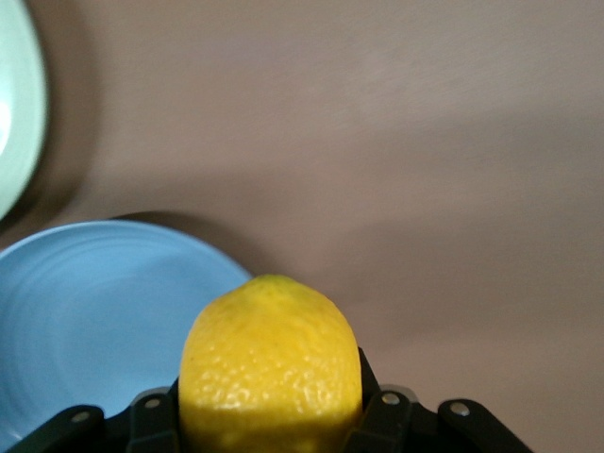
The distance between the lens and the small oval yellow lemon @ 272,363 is 10.3 centimeters.
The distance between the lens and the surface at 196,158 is 20.7 centimeters.
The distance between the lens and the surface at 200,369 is 10.6 centimeters.
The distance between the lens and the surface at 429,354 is 24.8 centimeters.
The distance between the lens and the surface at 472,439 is 9.3 centimeters.
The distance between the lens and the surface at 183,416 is 10.6 centimeters.
